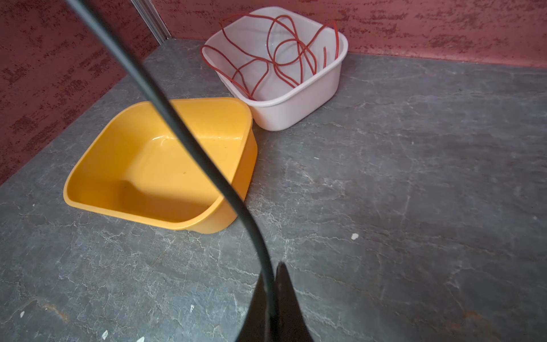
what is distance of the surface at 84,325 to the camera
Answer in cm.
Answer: 21.9 centimeters
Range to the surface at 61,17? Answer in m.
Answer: 0.451 meters
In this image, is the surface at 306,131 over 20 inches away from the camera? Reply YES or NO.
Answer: NO
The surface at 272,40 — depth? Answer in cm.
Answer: 36.7 centimeters
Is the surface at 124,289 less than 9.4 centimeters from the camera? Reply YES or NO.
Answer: NO
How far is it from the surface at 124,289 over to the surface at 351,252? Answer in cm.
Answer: 26.3 centimeters
